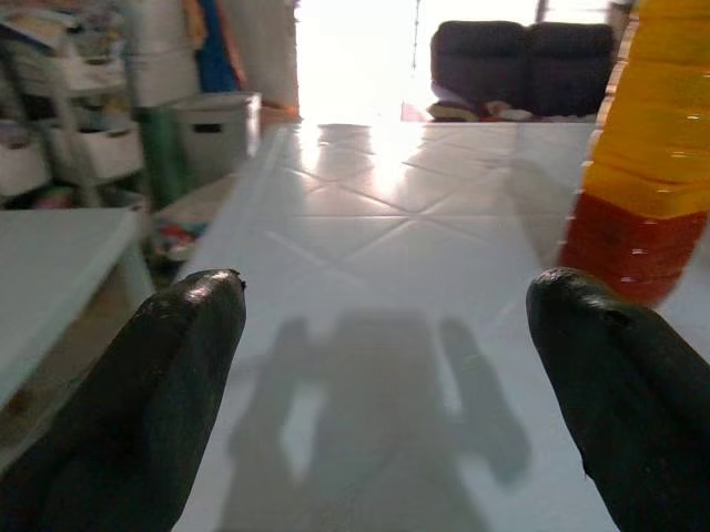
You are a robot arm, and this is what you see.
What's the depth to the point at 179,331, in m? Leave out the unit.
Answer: 0.070
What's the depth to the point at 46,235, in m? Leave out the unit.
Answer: 0.928
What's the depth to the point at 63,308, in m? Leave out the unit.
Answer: 0.742
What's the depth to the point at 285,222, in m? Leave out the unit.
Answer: 0.368
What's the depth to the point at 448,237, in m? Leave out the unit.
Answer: 0.344
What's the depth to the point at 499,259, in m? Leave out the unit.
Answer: 0.313
